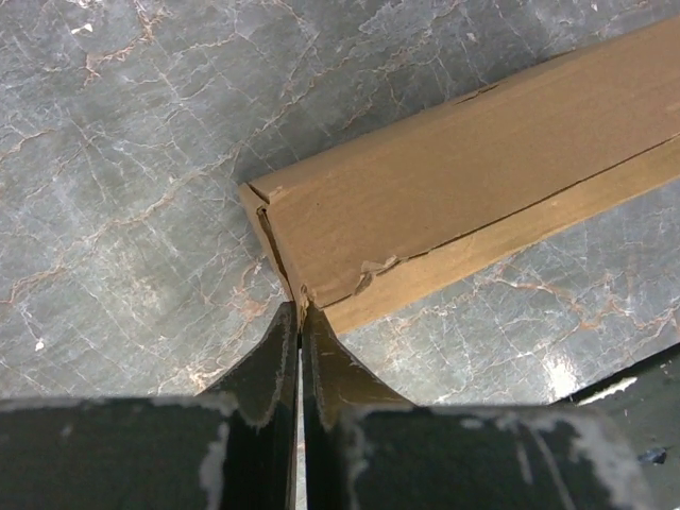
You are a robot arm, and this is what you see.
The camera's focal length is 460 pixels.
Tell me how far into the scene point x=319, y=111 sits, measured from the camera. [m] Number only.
0.229
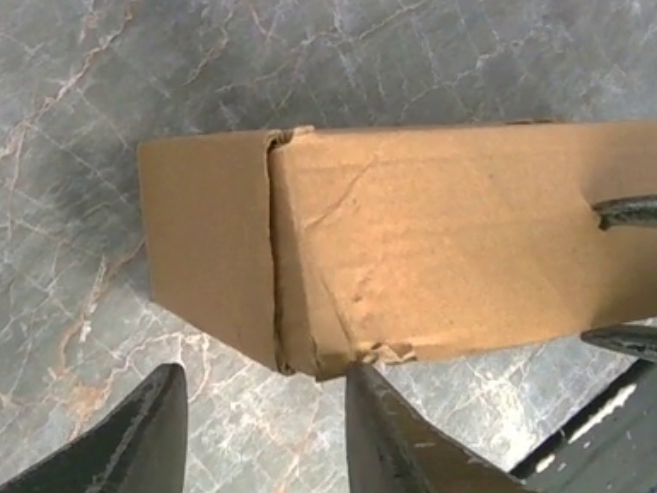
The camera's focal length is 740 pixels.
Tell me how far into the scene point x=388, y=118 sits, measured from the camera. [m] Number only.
0.269
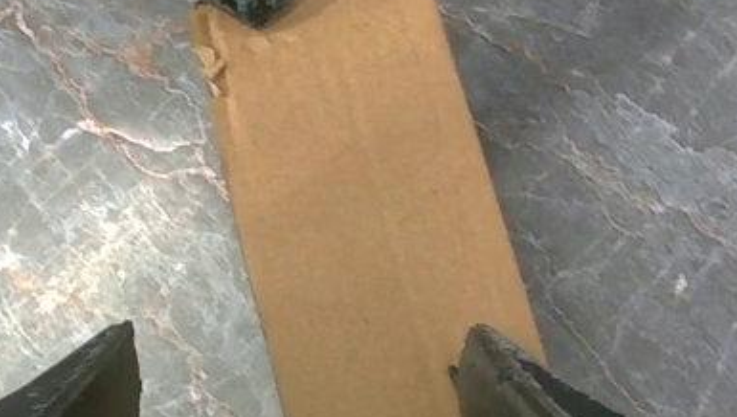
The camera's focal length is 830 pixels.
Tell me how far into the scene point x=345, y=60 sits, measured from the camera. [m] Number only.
0.166
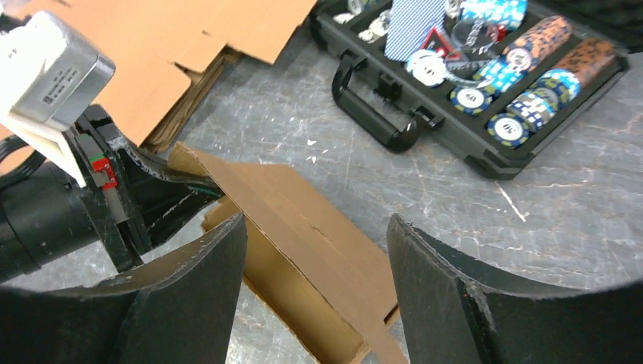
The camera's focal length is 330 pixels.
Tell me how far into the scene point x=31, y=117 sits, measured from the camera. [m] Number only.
0.149
